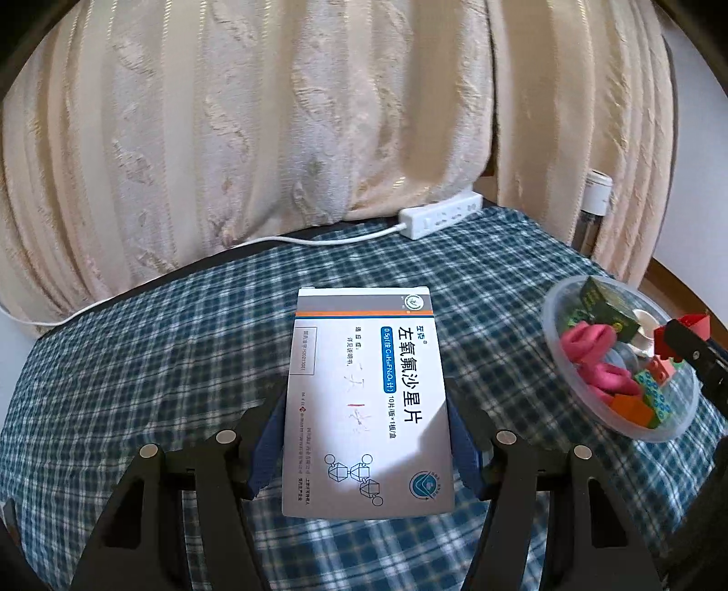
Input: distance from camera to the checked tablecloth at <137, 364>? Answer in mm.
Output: 263
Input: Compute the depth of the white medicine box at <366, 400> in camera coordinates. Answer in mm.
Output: 102
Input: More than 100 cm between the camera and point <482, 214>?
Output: No.
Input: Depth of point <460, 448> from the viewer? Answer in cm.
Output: 8.1
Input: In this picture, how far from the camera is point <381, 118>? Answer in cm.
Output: 37.2
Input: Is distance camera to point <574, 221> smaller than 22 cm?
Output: No.
